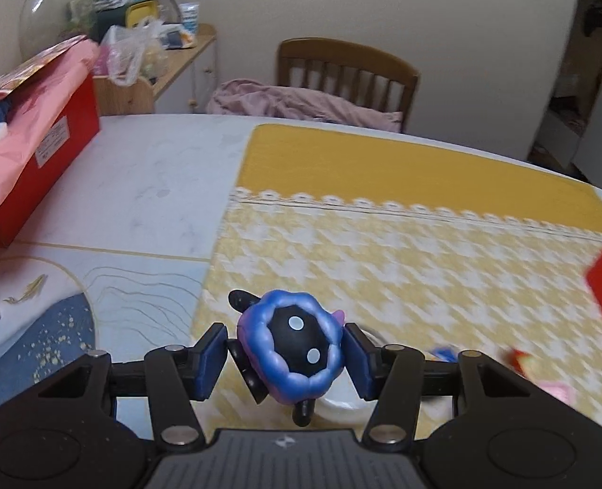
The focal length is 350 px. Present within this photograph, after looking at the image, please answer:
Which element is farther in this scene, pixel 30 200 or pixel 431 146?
pixel 431 146

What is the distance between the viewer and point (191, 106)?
2.583 ft

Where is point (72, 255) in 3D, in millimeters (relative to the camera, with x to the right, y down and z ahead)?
(-228, 10, 301)

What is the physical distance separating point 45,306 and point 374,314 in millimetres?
292

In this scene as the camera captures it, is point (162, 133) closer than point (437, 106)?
Yes

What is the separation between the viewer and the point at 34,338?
0.752 ft

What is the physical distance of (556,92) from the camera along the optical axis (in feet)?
7.419

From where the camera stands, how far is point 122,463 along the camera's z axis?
4.7 centimetres

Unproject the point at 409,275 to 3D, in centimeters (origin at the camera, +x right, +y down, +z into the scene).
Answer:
(10.3, 2.9, 32.2)

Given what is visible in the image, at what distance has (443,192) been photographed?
1.426 ft

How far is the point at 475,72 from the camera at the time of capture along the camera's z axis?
41.22 inches

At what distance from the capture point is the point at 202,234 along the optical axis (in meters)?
0.337

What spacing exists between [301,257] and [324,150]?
0.665 ft

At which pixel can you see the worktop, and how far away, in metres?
(155,177), 0.401 metres

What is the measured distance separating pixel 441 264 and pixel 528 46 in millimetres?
1191

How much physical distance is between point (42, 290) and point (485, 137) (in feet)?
4.767

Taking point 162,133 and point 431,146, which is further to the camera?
point 431,146

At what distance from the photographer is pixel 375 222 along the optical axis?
0.373 meters
